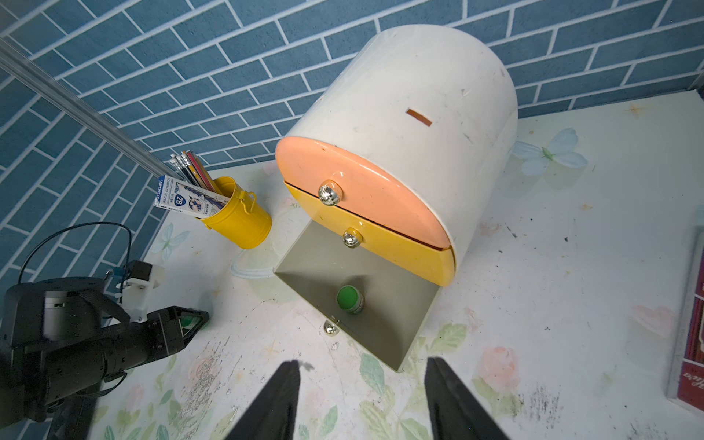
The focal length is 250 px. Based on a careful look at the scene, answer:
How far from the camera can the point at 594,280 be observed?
1.045 feet

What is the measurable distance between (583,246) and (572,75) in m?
0.285

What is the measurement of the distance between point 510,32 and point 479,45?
0.220m

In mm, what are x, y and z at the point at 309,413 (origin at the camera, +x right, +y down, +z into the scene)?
(-66, 243, 347)

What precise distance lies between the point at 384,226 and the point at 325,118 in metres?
0.106

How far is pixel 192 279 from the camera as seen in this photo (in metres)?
0.543

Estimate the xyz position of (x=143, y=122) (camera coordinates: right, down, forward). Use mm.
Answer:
(-526, -244, 610)

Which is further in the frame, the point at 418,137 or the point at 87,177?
the point at 87,177

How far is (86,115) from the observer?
582 mm

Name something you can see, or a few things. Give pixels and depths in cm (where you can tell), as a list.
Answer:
- drawer chest (400, 95): 21.2 cm
- red booklet (693, 323)
- yellow pencil cup (239, 221): 47.0 cm

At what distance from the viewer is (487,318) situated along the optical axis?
13.21 inches

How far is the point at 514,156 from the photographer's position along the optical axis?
0.440 m

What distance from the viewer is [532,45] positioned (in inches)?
15.31

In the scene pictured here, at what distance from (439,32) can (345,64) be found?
9.62 inches

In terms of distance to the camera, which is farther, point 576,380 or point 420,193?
point 576,380

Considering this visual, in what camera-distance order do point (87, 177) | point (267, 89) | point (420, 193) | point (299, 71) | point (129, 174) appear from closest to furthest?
point (420, 193) → point (299, 71) → point (267, 89) → point (87, 177) → point (129, 174)

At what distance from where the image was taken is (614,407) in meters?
0.261

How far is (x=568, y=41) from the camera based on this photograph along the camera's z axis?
15.00 inches
